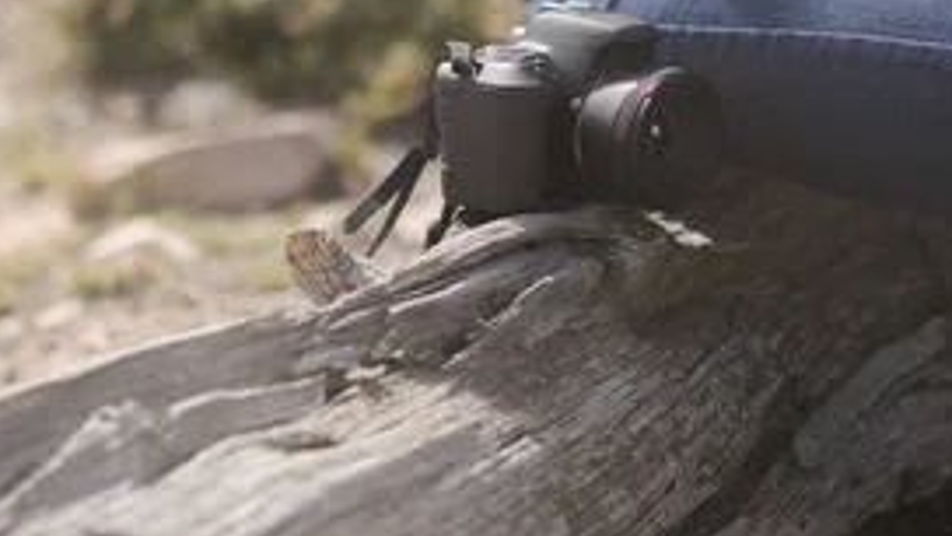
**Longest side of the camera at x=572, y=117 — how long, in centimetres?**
14.7

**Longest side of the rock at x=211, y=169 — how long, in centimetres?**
31.3

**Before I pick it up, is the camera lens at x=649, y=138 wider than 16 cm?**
No.

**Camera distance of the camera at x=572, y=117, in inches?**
34.7

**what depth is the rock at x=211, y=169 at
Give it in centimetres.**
202.6

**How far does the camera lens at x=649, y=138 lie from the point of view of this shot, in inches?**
33.5

